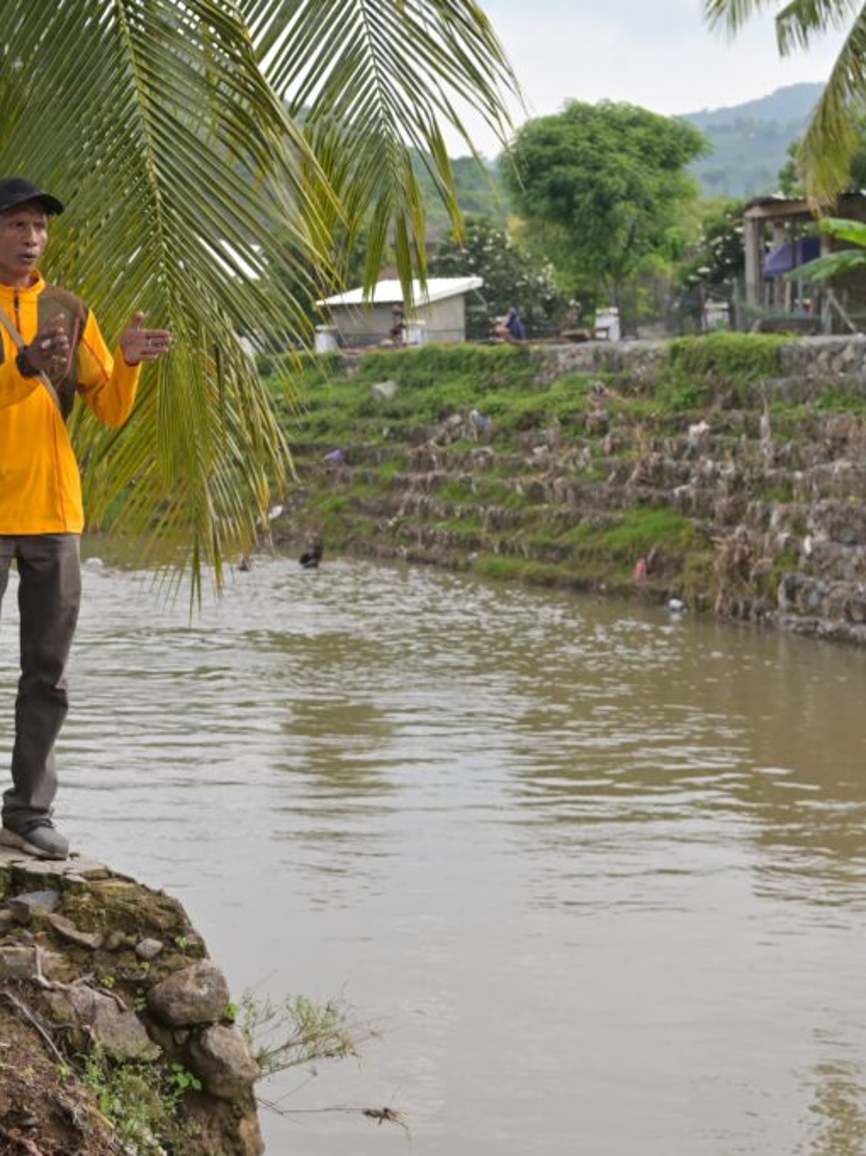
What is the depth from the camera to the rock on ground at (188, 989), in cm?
518.0
